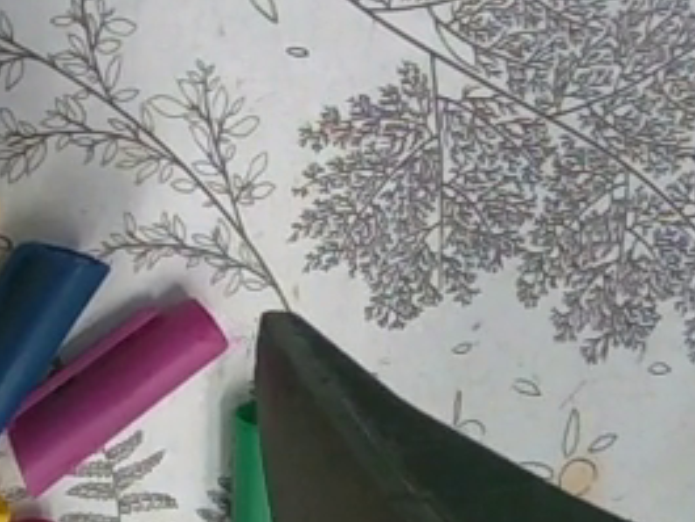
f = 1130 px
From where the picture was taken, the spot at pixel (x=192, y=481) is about 208 millimeters away.
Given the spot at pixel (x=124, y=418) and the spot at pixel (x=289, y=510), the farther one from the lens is the spot at pixel (x=124, y=418).
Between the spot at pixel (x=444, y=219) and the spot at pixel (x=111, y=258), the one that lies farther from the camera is the spot at pixel (x=444, y=219).
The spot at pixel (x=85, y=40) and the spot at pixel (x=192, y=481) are 84 millimeters apart.
